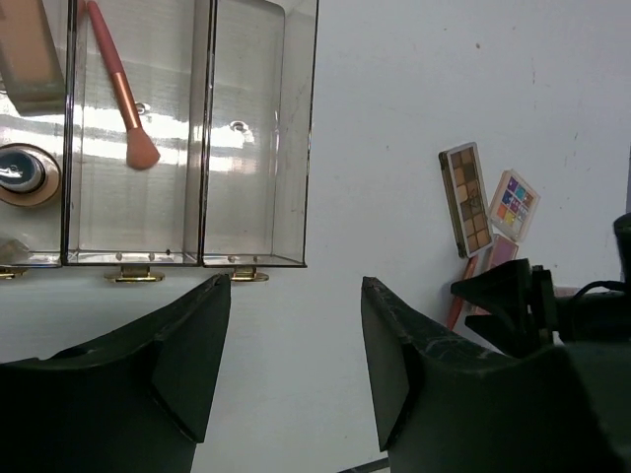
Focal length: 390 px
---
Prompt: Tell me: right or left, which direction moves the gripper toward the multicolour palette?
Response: right

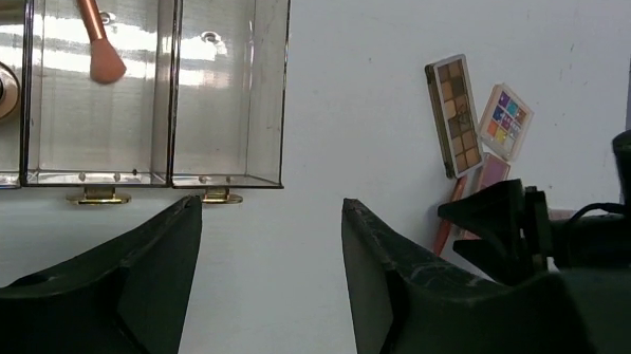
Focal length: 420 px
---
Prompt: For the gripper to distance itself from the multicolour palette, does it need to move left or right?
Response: left

